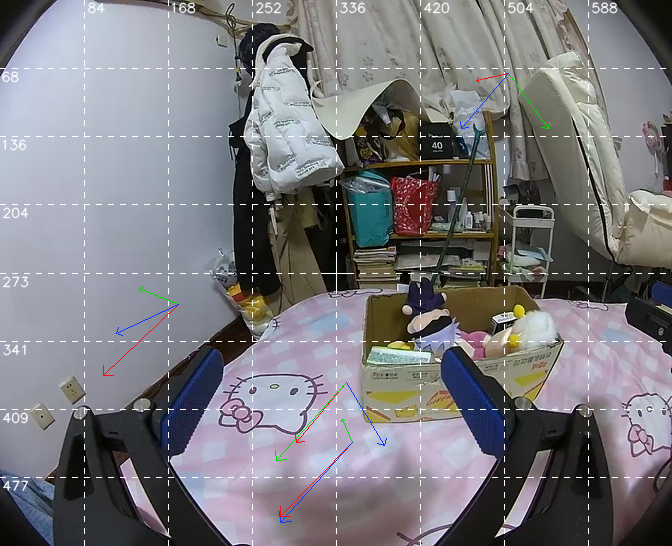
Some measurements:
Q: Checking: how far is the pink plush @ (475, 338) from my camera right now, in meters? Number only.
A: 0.309
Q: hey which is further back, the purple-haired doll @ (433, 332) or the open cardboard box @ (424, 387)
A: purple-haired doll
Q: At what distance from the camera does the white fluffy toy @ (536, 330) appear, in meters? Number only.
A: 0.210
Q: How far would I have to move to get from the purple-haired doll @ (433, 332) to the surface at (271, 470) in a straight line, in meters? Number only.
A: 0.260
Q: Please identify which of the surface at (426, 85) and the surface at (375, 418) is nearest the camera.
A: surface at (375, 418)
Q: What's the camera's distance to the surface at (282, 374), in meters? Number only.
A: 0.401
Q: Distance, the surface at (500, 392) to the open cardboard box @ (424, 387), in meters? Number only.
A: 0.193
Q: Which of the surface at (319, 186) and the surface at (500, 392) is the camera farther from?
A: surface at (319, 186)
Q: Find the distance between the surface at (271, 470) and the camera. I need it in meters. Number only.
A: 0.230
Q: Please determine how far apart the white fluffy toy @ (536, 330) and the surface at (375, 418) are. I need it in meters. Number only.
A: 0.212
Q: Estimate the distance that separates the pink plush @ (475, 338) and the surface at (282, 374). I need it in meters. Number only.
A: 0.302
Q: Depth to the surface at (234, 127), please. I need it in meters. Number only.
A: 0.953
